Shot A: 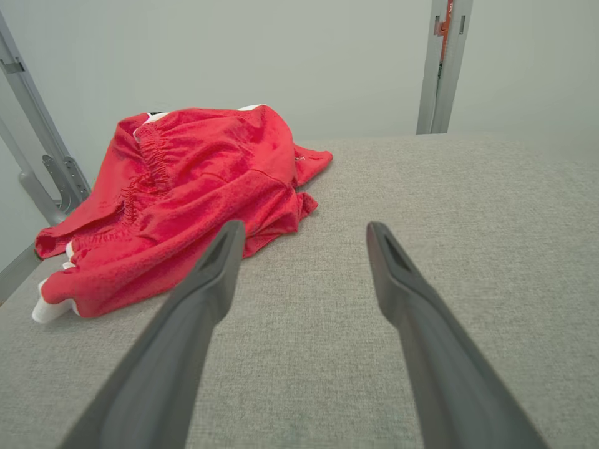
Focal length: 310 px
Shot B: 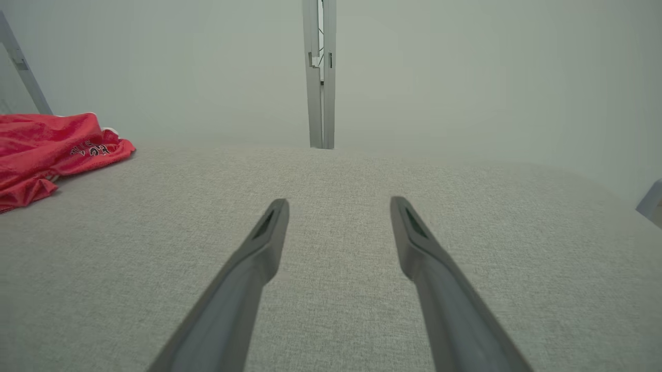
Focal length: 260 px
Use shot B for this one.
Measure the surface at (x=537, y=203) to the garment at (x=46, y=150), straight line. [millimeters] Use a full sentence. The actual distance between the surface at (x=537, y=203) and the garment at (x=46, y=150) is close to 659 mm.
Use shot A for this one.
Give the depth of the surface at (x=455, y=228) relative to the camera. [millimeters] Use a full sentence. Looking through the camera, the surface at (x=455, y=228) is about 261 mm away.
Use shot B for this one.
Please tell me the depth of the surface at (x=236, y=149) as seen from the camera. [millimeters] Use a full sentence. The distance from the camera to the surface at (x=236, y=149) is 464 mm.
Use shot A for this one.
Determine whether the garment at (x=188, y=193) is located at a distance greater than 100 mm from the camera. Yep
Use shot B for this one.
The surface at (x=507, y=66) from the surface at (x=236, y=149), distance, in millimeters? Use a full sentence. The distance from the surface at (x=507, y=66) to the surface at (x=236, y=149) is 640 mm.
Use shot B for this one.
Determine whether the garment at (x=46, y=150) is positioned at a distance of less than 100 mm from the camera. Nope
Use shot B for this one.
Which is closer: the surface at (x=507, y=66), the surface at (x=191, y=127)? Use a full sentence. Checking the surface at (x=507, y=66) against the surface at (x=191, y=127), the one with less depth is the surface at (x=507, y=66).
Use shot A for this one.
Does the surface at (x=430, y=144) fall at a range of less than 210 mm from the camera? Nope
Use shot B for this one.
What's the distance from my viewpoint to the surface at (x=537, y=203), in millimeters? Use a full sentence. The range from the camera to the surface at (x=537, y=203) is 321 mm.
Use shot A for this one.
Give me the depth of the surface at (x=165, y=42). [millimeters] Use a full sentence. Looking through the camera, the surface at (x=165, y=42) is about 664 mm away.
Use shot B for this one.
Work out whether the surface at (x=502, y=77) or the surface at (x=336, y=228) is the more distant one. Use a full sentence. Of the surface at (x=502, y=77) and the surface at (x=336, y=228), the more remote from the camera is the surface at (x=502, y=77).
